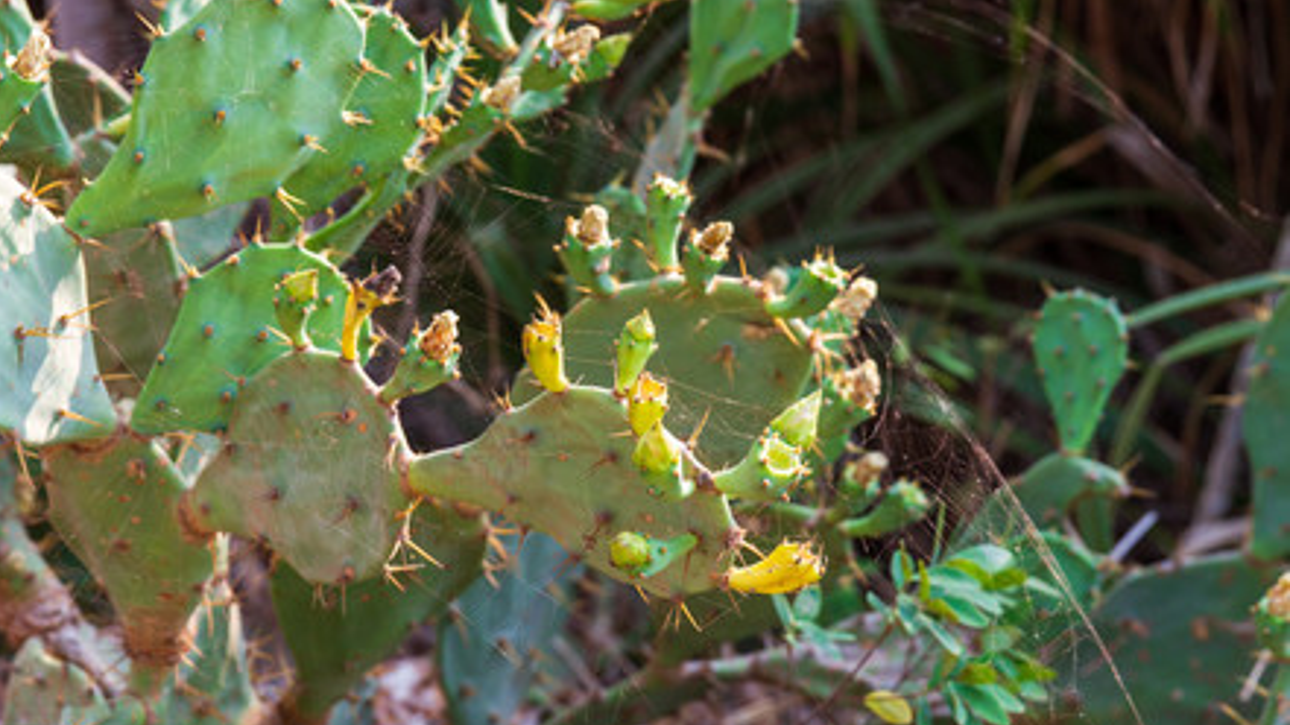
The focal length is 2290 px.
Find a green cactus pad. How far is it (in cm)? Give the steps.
Pixel: (244, 106)
Edges: (68, 217), (367, 30)
Span in pixels = √((367 - 68)² + (217 - 30)²) = 353 px
True span ≈ 20.0 cm
Depth = focal length × true span / span in pixels = 2290 × 20.0 / 353 = 129.7 cm
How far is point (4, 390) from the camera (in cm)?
125.6
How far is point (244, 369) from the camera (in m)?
1.295
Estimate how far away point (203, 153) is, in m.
1.293
